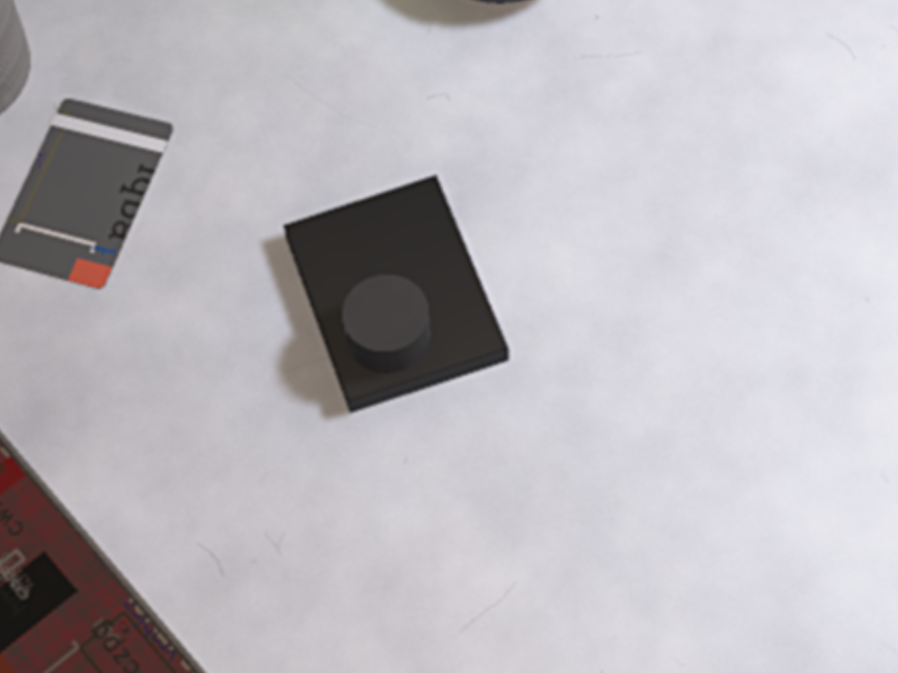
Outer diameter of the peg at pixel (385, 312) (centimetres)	3.4
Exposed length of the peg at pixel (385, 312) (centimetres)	1.9
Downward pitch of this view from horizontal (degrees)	63
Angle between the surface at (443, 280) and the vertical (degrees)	90
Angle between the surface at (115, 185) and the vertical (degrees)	90
